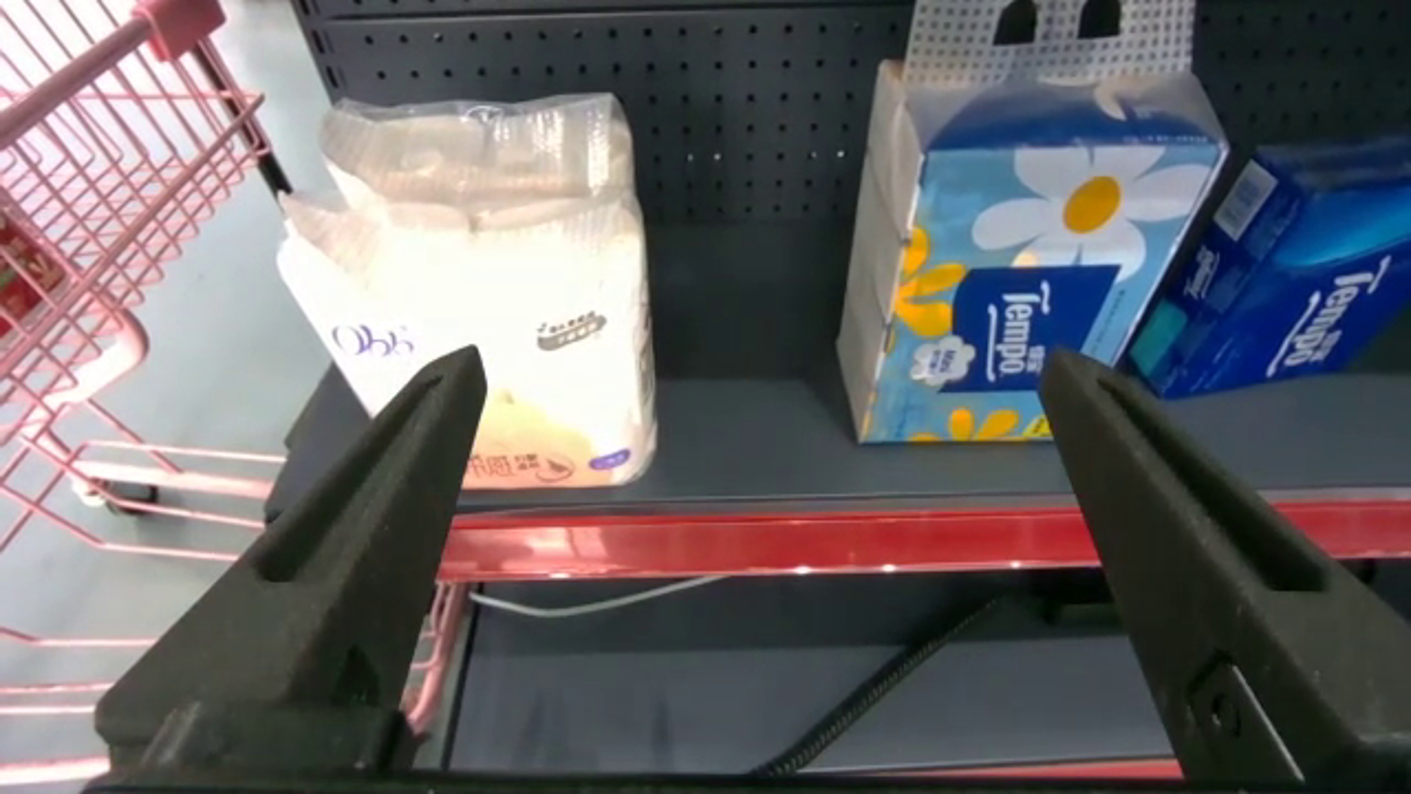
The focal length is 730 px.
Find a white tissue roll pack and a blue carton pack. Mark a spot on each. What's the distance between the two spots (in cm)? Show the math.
White tissue roll pack: pixel (488, 287), depth ≈ 32.4 cm
Blue carton pack: pixel (1037, 243), depth ≈ 33.8 cm
Difference in the image plane ≈ 25.2 cm
Depth difference = 33.8 - 32.4 = 1.4 cm
Total distance = √(difference in the image plane² + depth difference²) = √(25.2² + 1.4²) = 25.2 cm
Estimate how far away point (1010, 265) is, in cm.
34.7
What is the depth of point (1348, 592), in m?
0.077
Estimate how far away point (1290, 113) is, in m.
0.548
